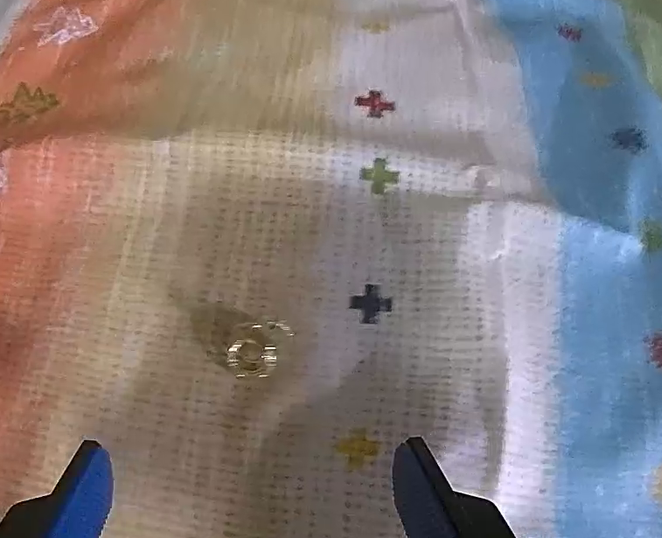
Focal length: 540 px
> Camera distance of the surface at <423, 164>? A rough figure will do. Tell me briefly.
Looking through the camera, the surface at <423, 164> is about 230 mm away.
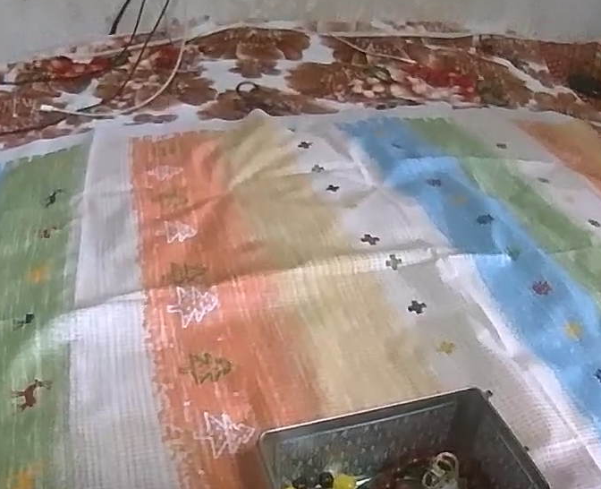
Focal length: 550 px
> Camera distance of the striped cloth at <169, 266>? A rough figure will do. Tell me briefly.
Looking through the camera, the striped cloth at <169, 266> is about 519 mm away.
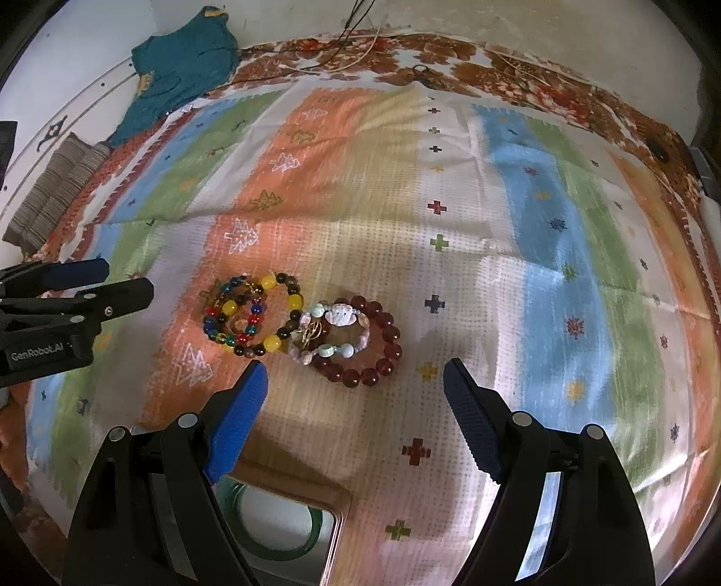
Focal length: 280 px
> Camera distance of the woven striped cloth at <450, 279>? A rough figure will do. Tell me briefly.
Looking through the camera, the woven striped cloth at <450, 279> is about 224 mm away.
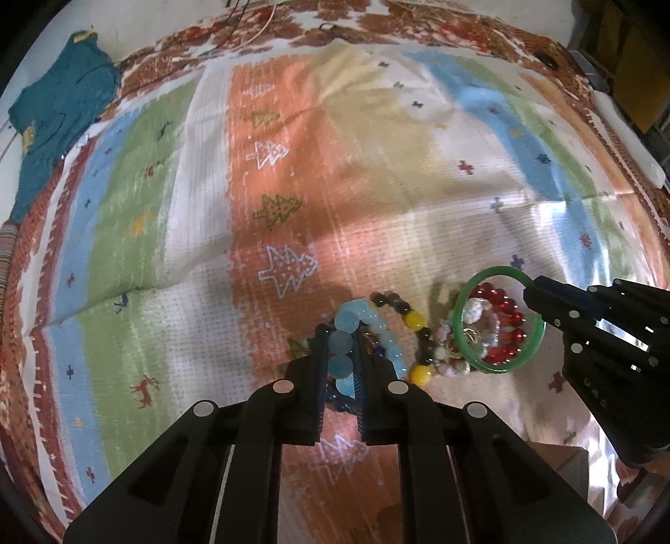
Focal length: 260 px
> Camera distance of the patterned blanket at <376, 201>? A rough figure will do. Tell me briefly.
Looking through the camera, the patterned blanket at <376, 201> is about 201 mm away.
